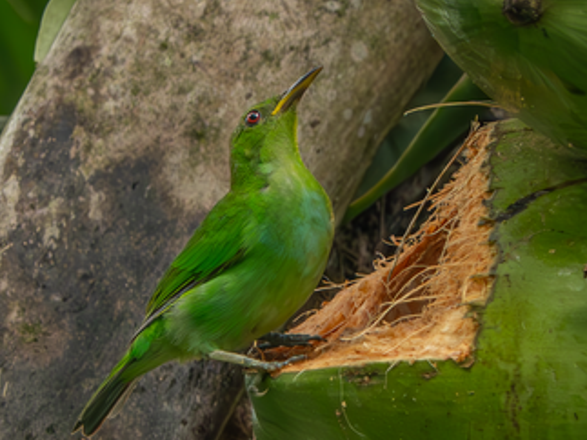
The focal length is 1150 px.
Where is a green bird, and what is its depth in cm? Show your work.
Location: (235, 260)
Edge pixels: (93, 431), (318, 68)
Span in the image = √((318 − 93)² + (431 − 68)²) = 427 px
Actual span ≈ 12.8 cm
Depth = focal length × actual span ÷ span in the image = 1150 × 12.8 ÷ 427 = 34.5 cm
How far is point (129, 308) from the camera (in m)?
0.361
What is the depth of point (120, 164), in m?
0.369
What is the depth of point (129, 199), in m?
0.366
